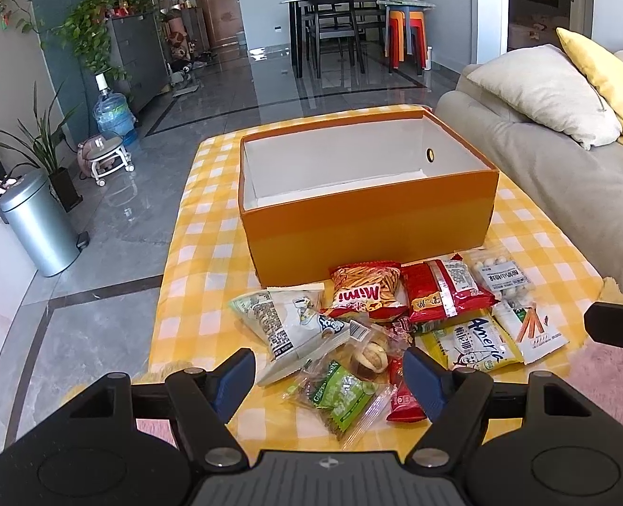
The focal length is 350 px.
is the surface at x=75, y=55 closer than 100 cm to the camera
no
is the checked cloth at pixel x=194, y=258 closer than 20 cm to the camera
no
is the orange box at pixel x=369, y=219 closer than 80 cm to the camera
yes
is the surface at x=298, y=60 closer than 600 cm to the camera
yes
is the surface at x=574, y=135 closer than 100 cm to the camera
yes
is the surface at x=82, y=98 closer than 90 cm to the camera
no
